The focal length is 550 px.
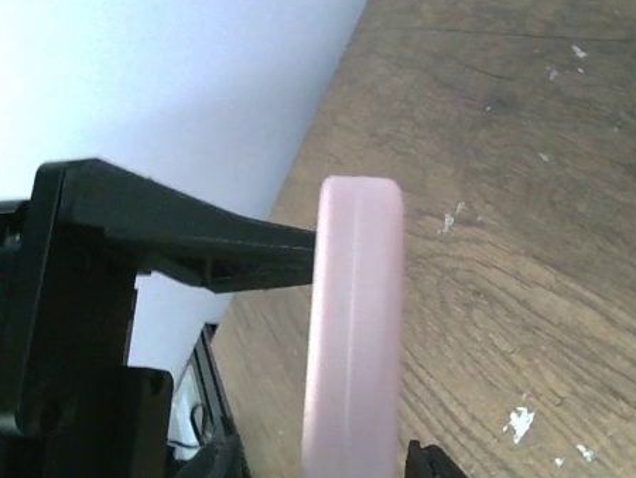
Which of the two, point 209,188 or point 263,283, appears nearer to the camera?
point 263,283

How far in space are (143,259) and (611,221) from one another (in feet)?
0.818

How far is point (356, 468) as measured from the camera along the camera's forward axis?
70mm

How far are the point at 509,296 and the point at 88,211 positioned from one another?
27.0cm

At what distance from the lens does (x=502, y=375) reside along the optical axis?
0.323m

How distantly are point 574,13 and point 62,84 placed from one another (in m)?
0.563

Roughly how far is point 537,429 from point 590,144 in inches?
6.58

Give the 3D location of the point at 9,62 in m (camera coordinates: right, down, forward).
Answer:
(-0.354, -0.201, 0.648)

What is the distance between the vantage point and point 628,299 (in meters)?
0.271

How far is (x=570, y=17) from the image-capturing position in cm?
37.5

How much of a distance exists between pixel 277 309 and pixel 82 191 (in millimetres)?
497

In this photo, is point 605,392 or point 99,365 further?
point 605,392

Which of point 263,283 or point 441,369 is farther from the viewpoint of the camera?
point 441,369

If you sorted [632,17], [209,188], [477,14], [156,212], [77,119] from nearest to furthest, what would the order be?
1. [156,212]
2. [632,17]
3. [477,14]
4. [77,119]
5. [209,188]

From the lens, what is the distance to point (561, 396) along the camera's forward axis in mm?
285

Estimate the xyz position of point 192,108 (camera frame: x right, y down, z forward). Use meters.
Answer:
(-0.162, -0.168, 0.730)

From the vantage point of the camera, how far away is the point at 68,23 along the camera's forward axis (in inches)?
25.74

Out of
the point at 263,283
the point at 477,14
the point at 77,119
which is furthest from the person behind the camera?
the point at 77,119

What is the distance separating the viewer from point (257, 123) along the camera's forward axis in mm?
764

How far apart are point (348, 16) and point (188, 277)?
655mm

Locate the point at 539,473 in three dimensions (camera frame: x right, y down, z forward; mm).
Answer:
(117, 124, 280)

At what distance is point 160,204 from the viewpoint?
0.141 m

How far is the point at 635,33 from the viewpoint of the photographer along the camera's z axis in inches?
12.73
